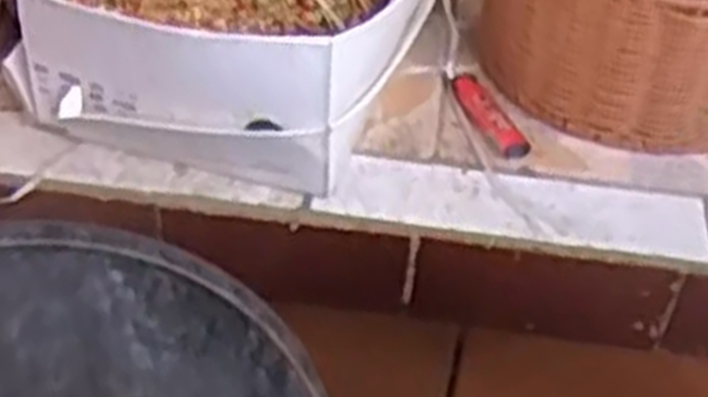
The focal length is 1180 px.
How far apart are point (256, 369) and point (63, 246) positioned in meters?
0.115

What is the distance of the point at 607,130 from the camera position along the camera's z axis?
76.3 centimetres

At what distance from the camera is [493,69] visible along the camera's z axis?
83.3 centimetres

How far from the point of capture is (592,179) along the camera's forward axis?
2.445ft

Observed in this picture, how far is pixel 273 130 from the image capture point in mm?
679

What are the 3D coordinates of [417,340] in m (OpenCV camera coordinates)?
(0.044, 0.098, 0.827)

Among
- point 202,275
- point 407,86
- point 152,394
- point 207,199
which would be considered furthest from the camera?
point 407,86

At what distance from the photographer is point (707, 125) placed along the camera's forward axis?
2.475 feet

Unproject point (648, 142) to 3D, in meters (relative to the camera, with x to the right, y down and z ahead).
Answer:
(0.188, -0.036, 0.761)

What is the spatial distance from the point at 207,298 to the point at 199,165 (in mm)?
157

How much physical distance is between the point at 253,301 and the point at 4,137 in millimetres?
285

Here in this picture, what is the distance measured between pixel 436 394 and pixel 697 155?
0.840 ft

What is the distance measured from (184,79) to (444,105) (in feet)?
0.636

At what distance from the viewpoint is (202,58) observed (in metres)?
0.656

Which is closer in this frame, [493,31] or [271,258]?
[271,258]

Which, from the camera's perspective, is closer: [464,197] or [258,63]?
[258,63]

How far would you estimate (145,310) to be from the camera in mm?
600

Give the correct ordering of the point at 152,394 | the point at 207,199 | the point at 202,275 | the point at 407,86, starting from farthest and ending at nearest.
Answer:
the point at 407,86 → the point at 207,199 → the point at 152,394 → the point at 202,275

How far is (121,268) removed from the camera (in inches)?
23.07

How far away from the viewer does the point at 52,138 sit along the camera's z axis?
0.744 metres

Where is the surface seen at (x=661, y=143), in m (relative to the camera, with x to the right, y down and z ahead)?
(0.196, -0.035, 0.761)

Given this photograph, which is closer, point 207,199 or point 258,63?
point 258,63
